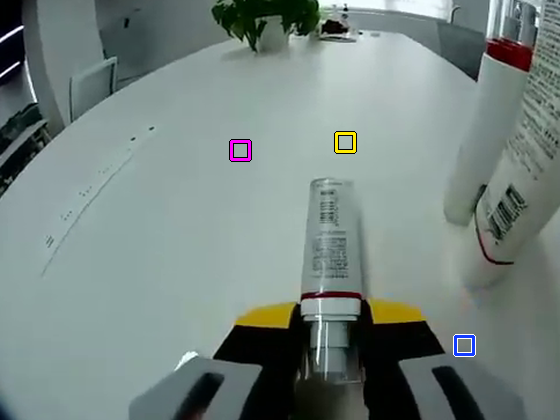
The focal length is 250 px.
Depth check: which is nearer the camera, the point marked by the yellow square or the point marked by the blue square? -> point marked by the blue square
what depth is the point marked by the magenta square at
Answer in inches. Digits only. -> 9.8
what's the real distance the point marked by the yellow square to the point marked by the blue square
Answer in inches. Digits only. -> 8.4
